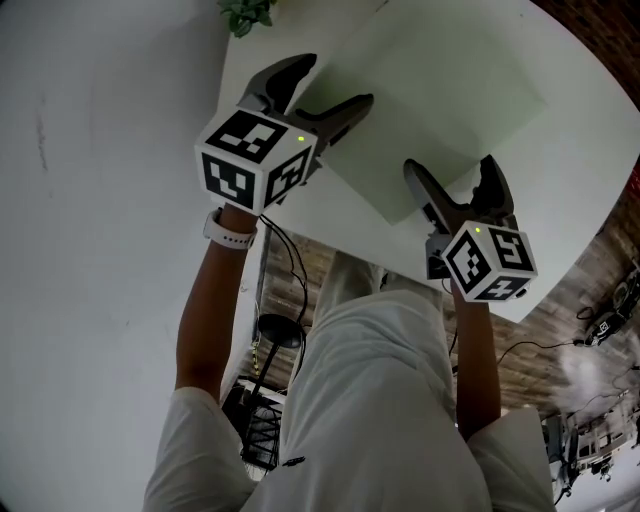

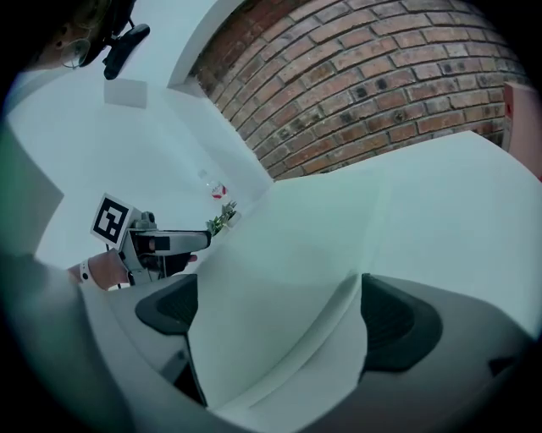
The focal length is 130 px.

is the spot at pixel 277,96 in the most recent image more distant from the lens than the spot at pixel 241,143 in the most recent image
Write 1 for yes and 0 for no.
0

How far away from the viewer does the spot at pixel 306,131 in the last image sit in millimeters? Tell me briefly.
Approximately 440mm.

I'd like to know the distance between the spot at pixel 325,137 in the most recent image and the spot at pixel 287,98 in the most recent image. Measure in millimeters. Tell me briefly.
Roughly 205mm in a straight line.

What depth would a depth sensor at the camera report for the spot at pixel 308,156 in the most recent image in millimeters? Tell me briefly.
The depth is 509mm.

